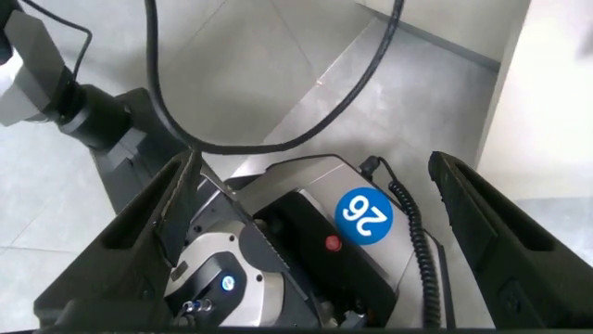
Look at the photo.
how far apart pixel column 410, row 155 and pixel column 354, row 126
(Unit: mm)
About 134 mm
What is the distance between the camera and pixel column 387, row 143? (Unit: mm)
About 603 mm
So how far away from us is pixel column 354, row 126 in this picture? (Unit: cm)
About 65.3 cm
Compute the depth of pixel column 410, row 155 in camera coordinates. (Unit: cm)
About 58.8 cm
